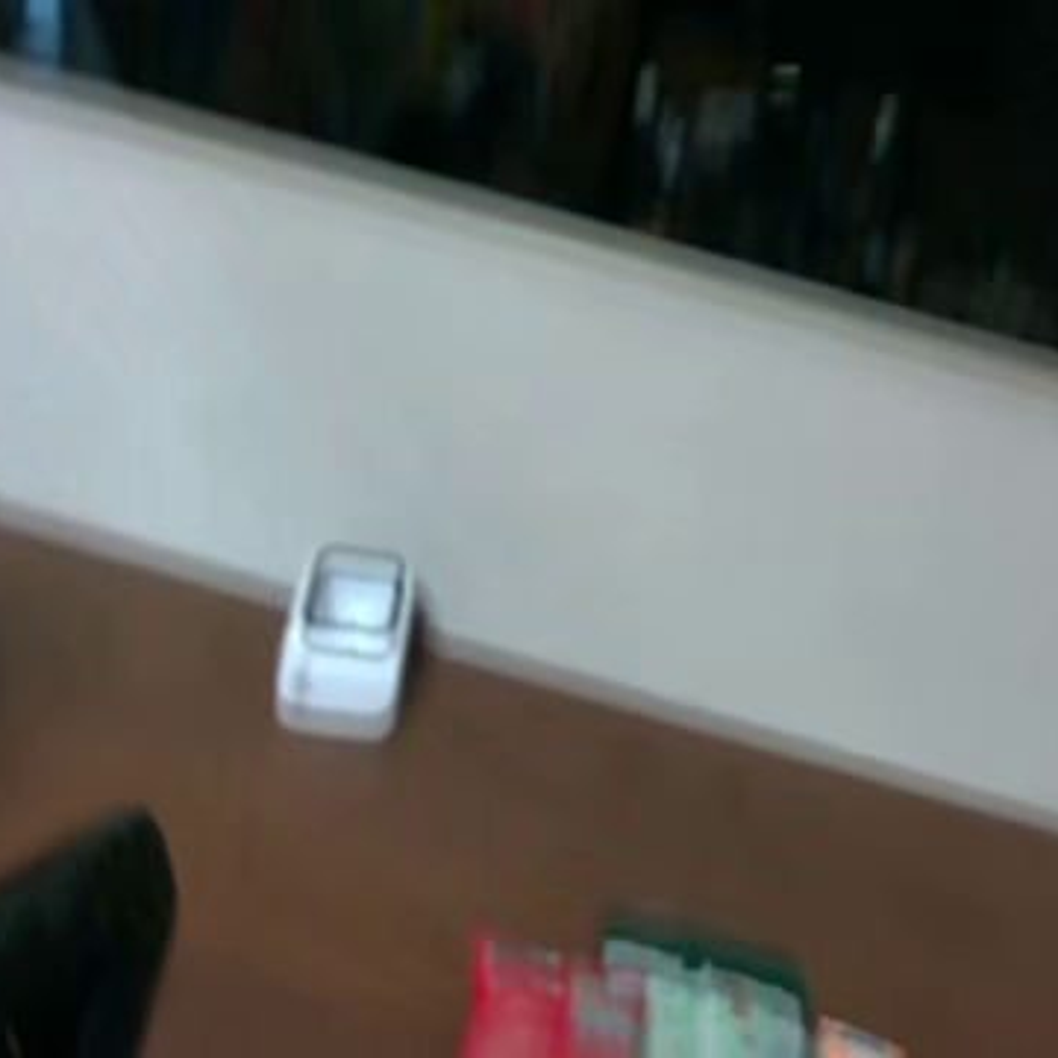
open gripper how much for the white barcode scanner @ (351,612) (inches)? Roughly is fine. 4
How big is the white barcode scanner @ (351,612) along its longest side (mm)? 153
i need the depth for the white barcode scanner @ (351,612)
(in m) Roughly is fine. 0.75
